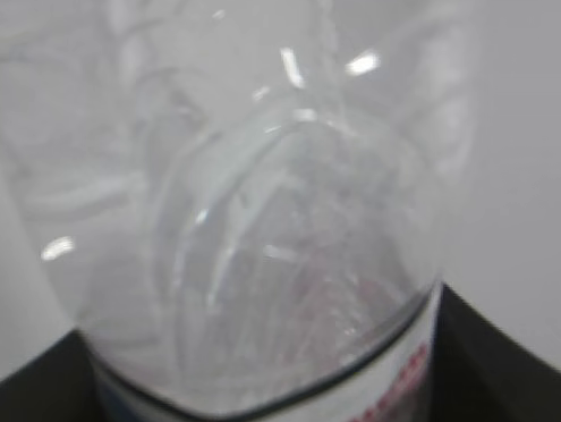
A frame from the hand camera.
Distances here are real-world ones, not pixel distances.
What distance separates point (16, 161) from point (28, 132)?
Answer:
1.5 cm
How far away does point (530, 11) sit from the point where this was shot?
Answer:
30.1 cm
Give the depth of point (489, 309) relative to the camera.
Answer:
30.1 cm
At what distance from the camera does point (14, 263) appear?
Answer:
28.6 cm
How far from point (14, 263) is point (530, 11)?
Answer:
30.5 cm
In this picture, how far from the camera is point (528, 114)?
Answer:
29.9 cm
